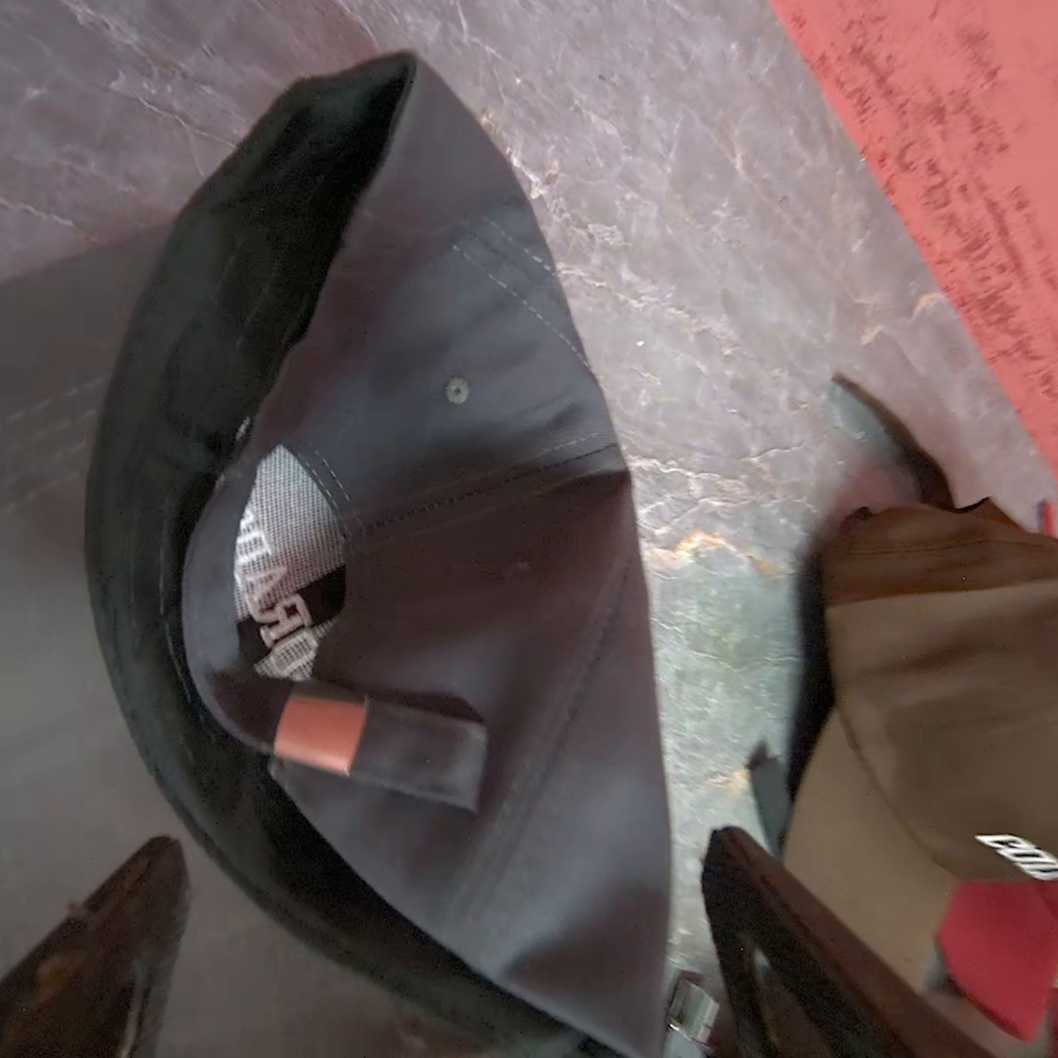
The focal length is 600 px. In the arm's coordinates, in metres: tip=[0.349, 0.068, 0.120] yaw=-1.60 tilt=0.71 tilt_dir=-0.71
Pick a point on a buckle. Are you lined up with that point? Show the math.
Buckle: pixel (321, 724)
Going straight down, the gripper lands at: (347, 771)
Error right in the picture ≈ -0.004 m
Error up in the picture ≈ 0.009 m
Picture right, in the arm's axes = (cos(yaw), sin(yaw)) = (cos(-1.60), sin(-1.60)) = (-0.029, -1.000)
Picture up, in the arm's axes = (-sin(yaw), cos(yaw)) = (1.000, -0.029)
Move = error right × picture right + error up × picture up = -0.004 × (-0.029, -1.000) + 0.009 × (1.000, -0.029) = (0.009, 0.004) m
Target = tip + move = (0.349, 0.068) + (0.009, 0.004) = (0.358, 0.072) m
Length of the move = √(0.009² + 0.004²) = 0.010 m
Lined up (within 0.02 m)? 0.010 < 0.02, so yes
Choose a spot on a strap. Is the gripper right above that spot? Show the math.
Strap: pixel (420, 756)
Going straight down, the gripper lands at: (347, 771)
Error right in the picture ≈ 0.014 m
Error up in the picture ≈ 0.003 m
Picture right, in the arm's axes = (cos(yaw), sin(yaw)) = (cos(-1.60), sin(-1.60)) = (-0.029, -1.000)
Picture up, in the arm's axes = (-sin(yaw), cos(yaw)) = (1.000, -0.029)
Move = error right × picture right + error up × picture up = 0.014 × (-0.029, -1.000) + 0.003 × (1.000, -0.029) = (0.003, -0.014) m
Target = tip + move = (0.349, 0.068) + (0.003, -0.014) = (0.352, 0.054) m
Length of the move = √(0.003² + (-0.014)²) = 0.014 m
Lined up (within 0.02 m)? 0.014 < 0.02, so yes
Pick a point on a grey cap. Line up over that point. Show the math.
Grey cap: pixel (475, 514)
Going straight down, the gripper lands at: (347, 771)
Error right in the picture ≈ 0.048 m
Error up in the picture ≈ 0.058 m
Picture right, in the arm's axes = (cos(yaw), sin(yaw)) = (cos(-1.60), sin(-1.60)) = (-0.029, -1.000)
Picture up, in the arm's axes = (-sin(yaw), cos(yaw)) = (1.000, -0.029)
Move = error right × picture right + error up × picture up = 0.048 × (-0.029, -1.000) + 0.058 × (1.000, -0.029) = (0.057, -0.050) m
Target = tip + move = (0.349, 0.068) + (0.057, -0.050) = (0.406, 0.018) m
Length of the move = √(0.057² + (-0.050)²) = 0.076 m
Lined up to begin with (within 0.02 m)? 0.076 ≥ 0.02, so no
